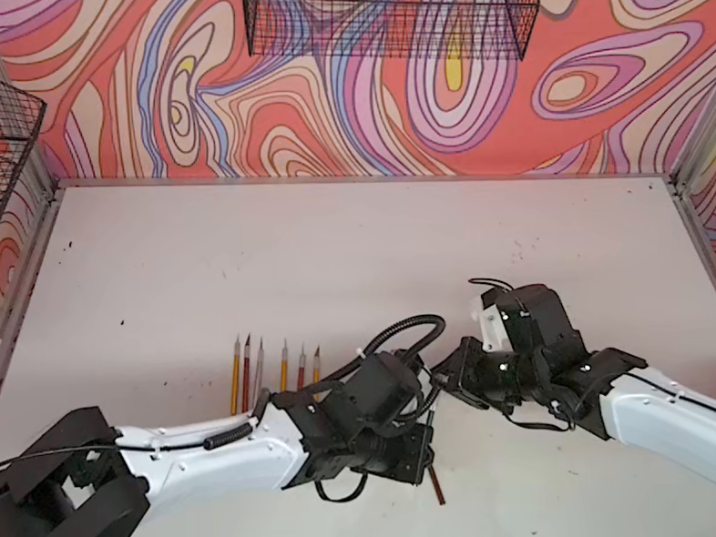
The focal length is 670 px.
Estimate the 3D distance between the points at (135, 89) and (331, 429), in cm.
72.9
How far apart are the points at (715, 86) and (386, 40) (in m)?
0.56
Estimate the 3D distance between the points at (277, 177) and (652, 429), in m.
0.84
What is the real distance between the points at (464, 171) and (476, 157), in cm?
3.9
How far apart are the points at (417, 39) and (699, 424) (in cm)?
72.6
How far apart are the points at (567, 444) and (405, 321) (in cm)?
40.1
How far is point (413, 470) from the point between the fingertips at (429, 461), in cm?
10.7
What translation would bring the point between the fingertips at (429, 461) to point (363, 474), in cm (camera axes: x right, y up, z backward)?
-8.6, 1.6, 9.5
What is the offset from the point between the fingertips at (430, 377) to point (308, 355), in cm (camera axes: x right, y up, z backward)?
-16.4, 0.8, -12.4
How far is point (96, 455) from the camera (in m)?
0.49
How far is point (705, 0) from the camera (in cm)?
100.8
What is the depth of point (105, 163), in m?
1.23
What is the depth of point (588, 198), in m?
1.21
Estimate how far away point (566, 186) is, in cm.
124.1
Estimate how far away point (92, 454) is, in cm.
49.6
